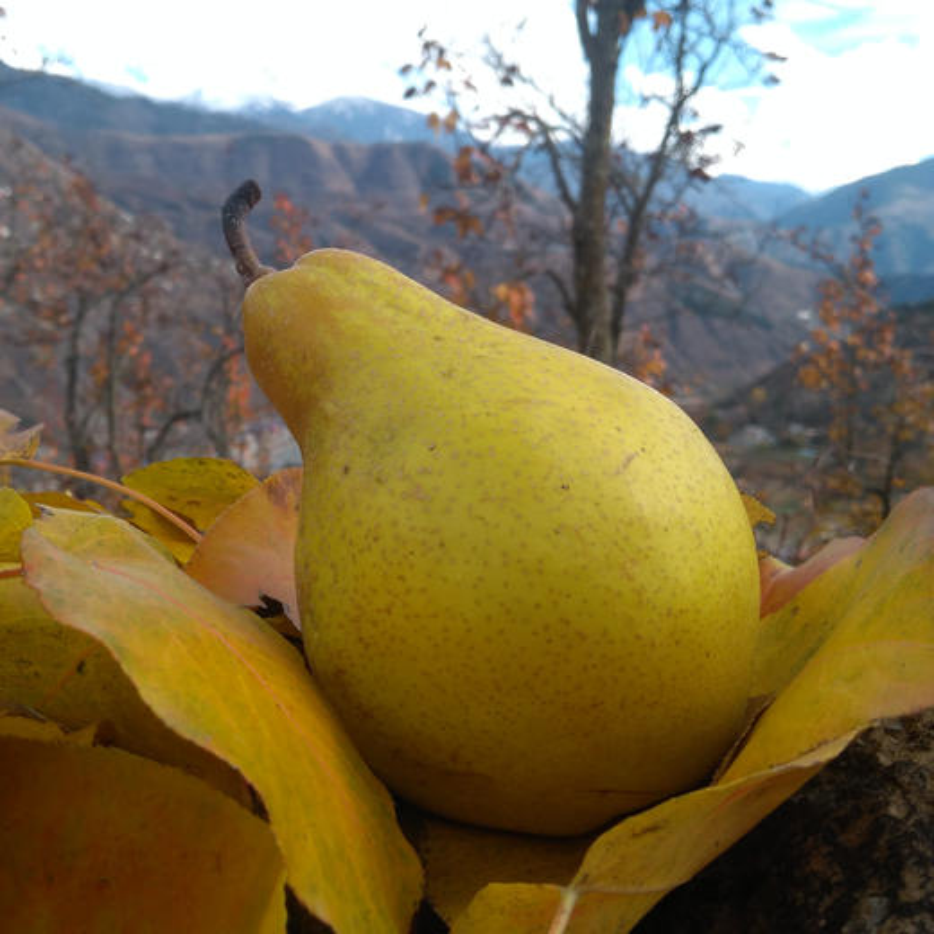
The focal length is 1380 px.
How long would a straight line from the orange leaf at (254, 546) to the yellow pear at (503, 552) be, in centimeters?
7.3
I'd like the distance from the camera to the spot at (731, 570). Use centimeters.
21.6
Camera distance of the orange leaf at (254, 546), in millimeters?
259
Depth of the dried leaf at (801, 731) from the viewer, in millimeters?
187
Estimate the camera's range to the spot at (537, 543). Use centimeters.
20.2
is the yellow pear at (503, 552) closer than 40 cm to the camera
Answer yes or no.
yes
